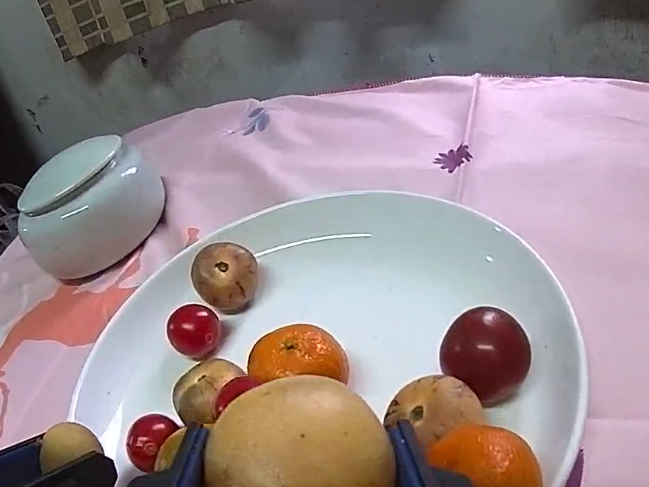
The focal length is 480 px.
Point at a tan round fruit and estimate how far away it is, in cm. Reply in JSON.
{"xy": [298, 456], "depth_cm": 9.7}
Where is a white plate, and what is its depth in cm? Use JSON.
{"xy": [384, 269], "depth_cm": 27.3}
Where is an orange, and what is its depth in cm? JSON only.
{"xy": [501, 466], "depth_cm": 12.6}
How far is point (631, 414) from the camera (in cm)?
17.6
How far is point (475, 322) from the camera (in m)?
0.19
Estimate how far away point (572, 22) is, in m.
0.64
